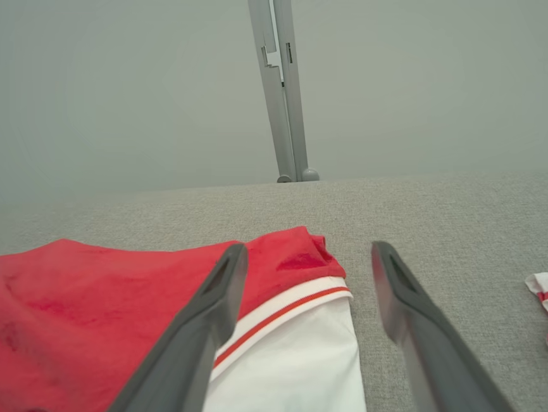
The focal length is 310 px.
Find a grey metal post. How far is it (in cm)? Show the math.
Location: (282, 89)
Endpoints: (263, 93), (299, 87)
Size in the image = sqrt((299 - 263)^2 + (93 - 87)^2) = 36 px
Actual size ≈ 7.3 cm
Depth = focal length * actual size / size in the image = 310 * 7.3 / 36 = 62.9 cm
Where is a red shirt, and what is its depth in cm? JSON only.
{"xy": [20, 304], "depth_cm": 19.2}
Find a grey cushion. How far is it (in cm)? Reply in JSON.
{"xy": [462, 209], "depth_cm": 31.5}
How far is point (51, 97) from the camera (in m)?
0.680
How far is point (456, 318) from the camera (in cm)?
20.9
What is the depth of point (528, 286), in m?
0.223
